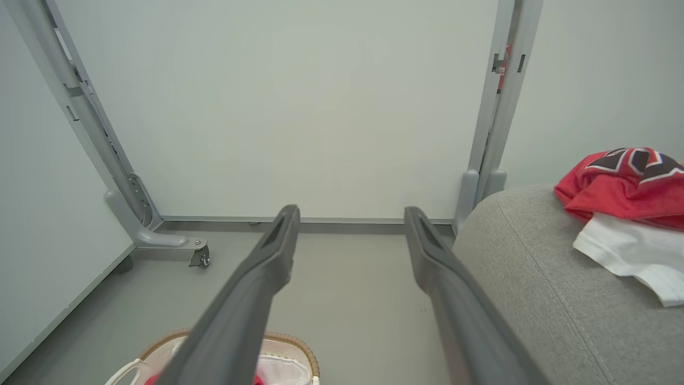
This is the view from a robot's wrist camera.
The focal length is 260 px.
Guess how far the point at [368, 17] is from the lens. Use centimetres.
52.9 cm
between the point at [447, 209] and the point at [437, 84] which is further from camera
the point at [447, 209]
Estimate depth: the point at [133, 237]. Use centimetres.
73.4 cm
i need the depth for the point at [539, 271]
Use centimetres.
28.4 cm
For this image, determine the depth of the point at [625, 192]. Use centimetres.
25.1 cm
